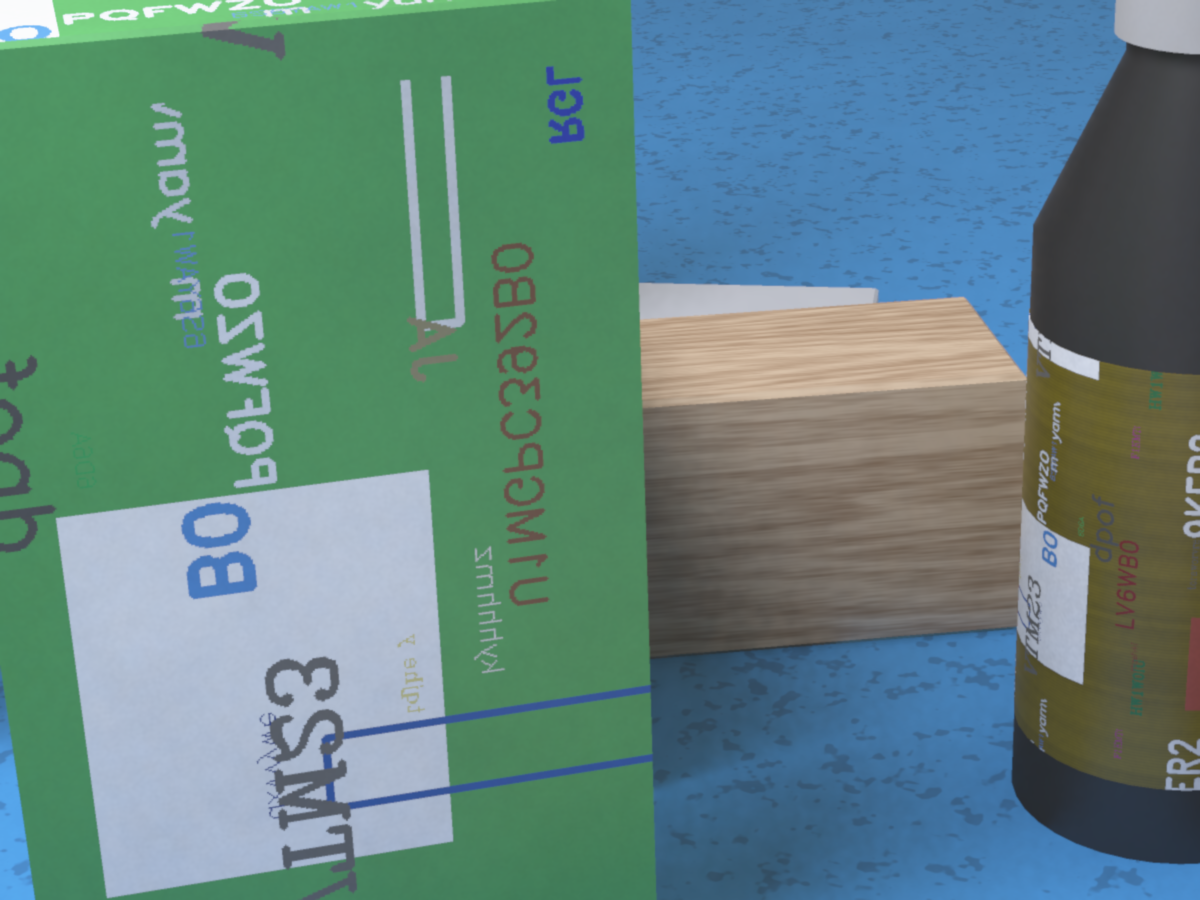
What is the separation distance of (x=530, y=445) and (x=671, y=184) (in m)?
0.479

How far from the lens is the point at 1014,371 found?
481 millimetres

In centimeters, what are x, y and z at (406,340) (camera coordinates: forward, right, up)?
(32.4, -2.6, 1.5)

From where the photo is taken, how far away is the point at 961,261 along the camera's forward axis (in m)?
0.722

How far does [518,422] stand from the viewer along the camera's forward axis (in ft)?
1.092

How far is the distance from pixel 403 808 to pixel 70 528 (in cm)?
6.6

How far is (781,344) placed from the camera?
0.499 meters

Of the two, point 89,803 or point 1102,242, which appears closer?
point 89,803

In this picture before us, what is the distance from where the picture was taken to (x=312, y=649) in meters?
0.338

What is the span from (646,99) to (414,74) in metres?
0.603

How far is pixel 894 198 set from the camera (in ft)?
2.565

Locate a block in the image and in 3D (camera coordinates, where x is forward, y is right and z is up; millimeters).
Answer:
(829, 476), at (483, 46, -5)

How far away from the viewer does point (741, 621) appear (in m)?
0.494

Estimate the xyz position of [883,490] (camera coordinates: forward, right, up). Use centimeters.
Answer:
(48.6, 5.7, -0.8)

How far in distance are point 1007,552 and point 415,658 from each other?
0.615ft

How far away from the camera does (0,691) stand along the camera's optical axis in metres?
0.493

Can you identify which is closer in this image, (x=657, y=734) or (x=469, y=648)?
(x=469, y=648)

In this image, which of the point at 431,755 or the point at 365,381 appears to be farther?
the point at 431,755
